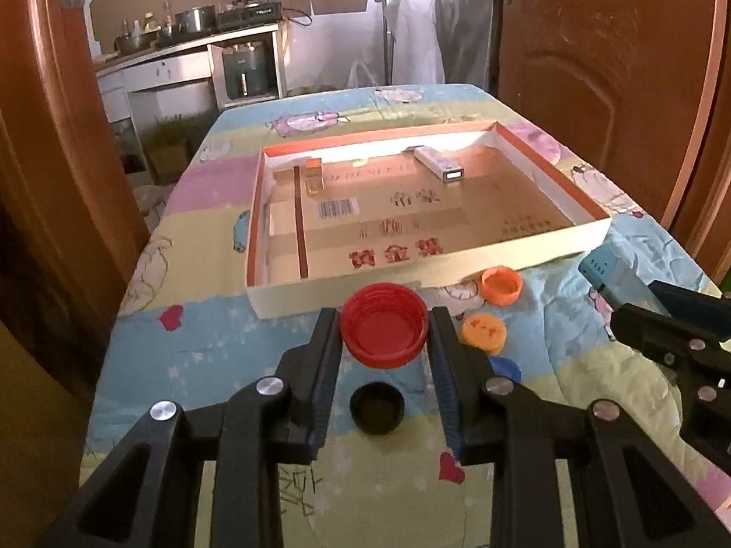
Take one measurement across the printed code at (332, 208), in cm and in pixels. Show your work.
Real size ≈ 3.7 cm
Edges: (318, 210), (357, 205)
Size in pixels = √((357 - 318)² + (210 - 205)²) = 39 px
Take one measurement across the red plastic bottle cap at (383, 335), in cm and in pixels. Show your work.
Real size ≈ 2.9 cm
Edges: (383, 283), (383, 369)
Size in pixels = 369 - 283 = 86 px
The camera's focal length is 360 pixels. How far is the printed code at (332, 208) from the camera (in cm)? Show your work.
Depth = focal length · real size / size in pixels = 360 · 3.7 / 39 = 34.2 cm
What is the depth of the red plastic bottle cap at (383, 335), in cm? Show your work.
Depth = focal length · real size / size in pixels = 360 · 2.9 / 86 = 12.1 cm
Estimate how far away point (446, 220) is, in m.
0.32
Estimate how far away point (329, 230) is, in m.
0.31
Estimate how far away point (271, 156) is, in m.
0.40
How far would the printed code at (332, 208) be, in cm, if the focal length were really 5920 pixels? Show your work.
Depth = focal length · real size / size in pixels = 5920 · 3.7 / 39 = 561.6 cm
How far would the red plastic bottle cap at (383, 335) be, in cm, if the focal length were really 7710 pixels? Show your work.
Depth = focal length · real size / size in pixels = 7710 · 2.9 / 86 = 260.0 cm
